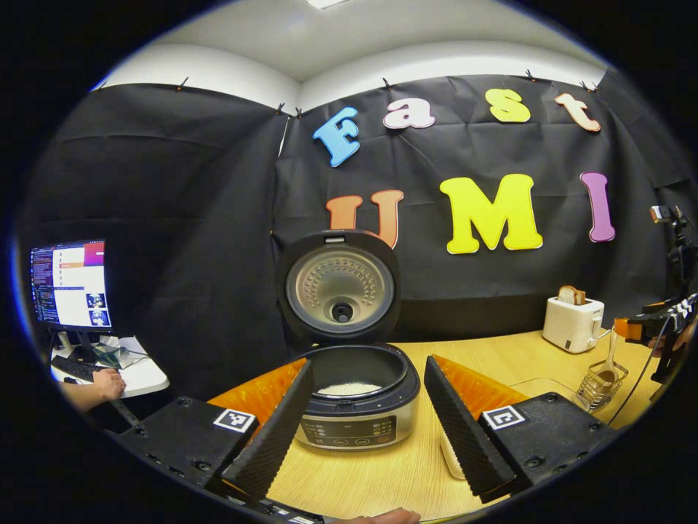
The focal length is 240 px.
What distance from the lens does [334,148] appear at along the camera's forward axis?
925 millimetres

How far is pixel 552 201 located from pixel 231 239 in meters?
1.22

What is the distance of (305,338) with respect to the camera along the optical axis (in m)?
0.43

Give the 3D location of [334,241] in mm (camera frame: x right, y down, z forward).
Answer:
(-22, -36, 353)

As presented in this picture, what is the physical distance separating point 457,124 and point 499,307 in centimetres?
77.8

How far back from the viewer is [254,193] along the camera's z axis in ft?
3.12

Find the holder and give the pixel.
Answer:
(601,387)

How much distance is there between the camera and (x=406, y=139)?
76.0cm

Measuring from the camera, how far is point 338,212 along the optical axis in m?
0.89

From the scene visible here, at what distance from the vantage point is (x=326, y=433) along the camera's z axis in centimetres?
20.1

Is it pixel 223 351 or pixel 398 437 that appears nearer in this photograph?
pixel 398 437

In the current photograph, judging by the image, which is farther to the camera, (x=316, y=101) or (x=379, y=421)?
(x=316, y=101)

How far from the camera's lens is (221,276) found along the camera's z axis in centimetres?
84.4

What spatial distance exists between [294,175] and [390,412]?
1.06m

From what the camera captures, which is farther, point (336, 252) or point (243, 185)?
point (243, 185)

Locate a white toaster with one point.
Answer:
(571,324)

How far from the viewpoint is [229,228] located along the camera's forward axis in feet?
2.86

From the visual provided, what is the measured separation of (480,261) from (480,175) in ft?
1.09

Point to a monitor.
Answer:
(70, 285)

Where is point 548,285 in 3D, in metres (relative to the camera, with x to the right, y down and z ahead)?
(0.651, 0.088, 0.544)

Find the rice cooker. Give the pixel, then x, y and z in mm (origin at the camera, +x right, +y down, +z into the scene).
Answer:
(355, 415), at (2, 193, 203)
